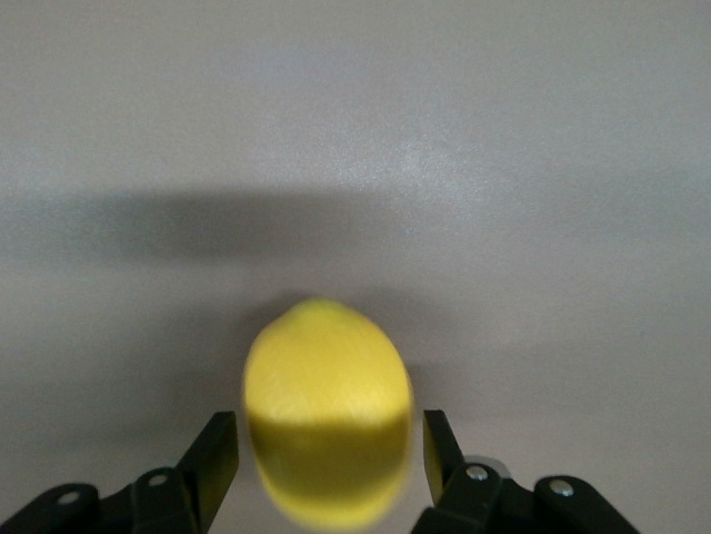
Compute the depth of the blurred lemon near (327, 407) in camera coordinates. In this image, the depth of the blurred lemon near (327, 407) is roughly 13.4 cm.
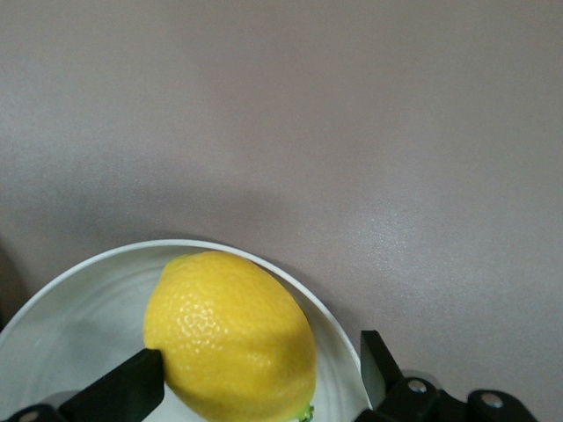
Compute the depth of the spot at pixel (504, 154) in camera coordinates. In this image, the depth of the spot at pixel (504, 154) is roughly 20.2 cm.
